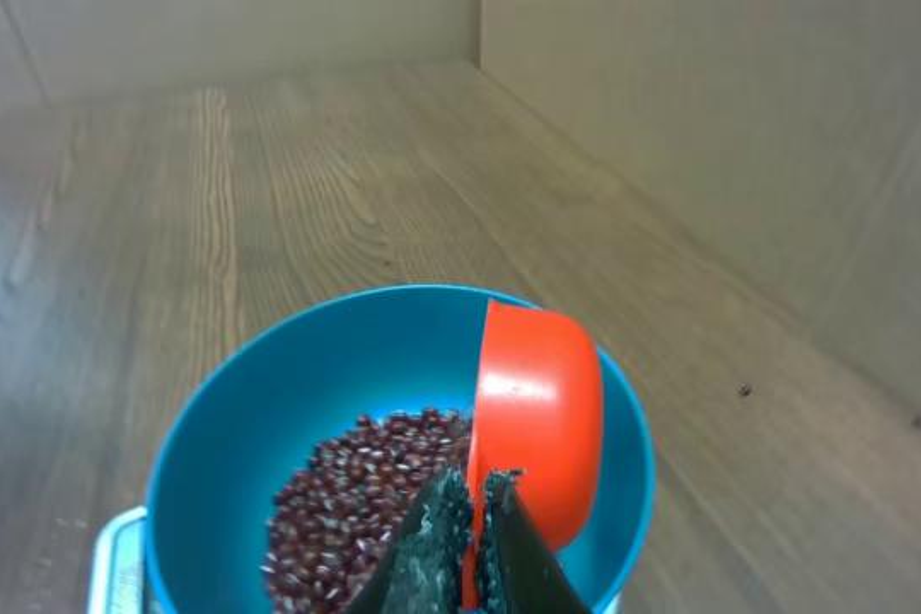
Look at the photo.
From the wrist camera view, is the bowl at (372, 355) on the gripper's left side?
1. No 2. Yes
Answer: 2
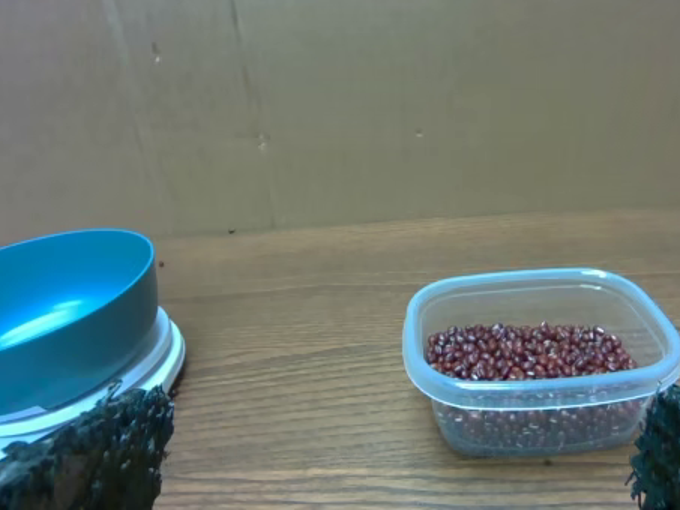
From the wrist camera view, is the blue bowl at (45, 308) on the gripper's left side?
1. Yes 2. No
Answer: 1
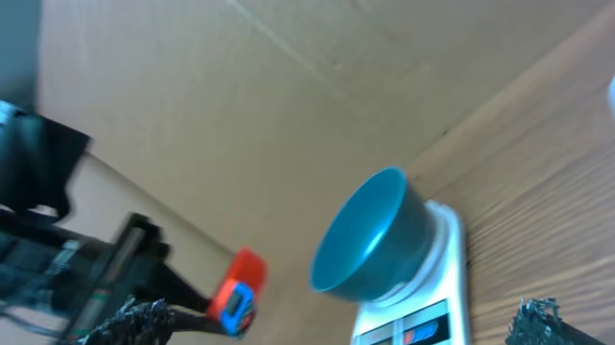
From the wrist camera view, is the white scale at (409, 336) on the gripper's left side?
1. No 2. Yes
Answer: 1
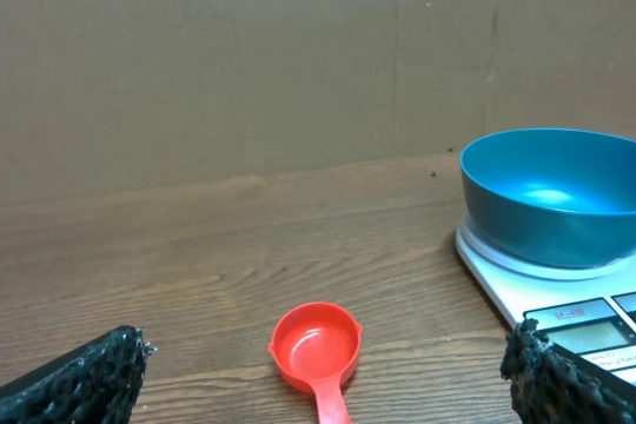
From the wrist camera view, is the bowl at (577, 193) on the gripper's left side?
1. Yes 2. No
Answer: 2
